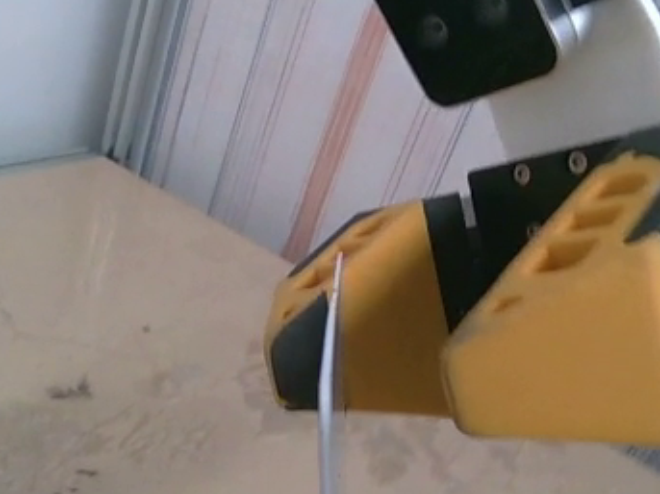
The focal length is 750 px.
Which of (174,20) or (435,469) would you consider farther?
(174,20)

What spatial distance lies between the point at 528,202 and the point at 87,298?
0.472 metres

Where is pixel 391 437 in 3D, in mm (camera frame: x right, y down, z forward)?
(47, 146, 567)

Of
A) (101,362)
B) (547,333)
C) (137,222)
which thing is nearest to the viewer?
(547,333)

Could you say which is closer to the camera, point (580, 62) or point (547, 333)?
point (547, 333)

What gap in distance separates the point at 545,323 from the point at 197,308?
0.541 meters

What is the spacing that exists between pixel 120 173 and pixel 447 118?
35.8 centimetres

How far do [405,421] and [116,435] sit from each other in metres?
0.230

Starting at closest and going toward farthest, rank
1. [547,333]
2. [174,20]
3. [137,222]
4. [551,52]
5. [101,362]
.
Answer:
[547,333] → [551,52] → [101,362] → [137,222] → [174,20]

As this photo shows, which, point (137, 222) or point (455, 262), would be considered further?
point (137, 222)

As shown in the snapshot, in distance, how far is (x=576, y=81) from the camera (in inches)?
7.54

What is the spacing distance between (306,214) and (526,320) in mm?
716

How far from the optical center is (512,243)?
19.8 cm

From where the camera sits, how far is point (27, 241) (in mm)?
641

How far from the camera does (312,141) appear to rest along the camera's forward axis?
810 mm

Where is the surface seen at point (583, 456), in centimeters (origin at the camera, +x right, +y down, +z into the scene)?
(21.8, 18.0, 63.4)

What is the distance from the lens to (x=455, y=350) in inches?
4.68

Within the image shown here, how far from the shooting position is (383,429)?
57.2 cm

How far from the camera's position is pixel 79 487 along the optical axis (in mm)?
424

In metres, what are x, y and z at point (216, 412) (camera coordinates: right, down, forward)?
(-0.080, 0.117, 0.524)

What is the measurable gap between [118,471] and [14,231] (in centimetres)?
29.0

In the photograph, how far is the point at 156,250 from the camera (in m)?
0.699

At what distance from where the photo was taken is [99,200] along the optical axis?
2.469 feet
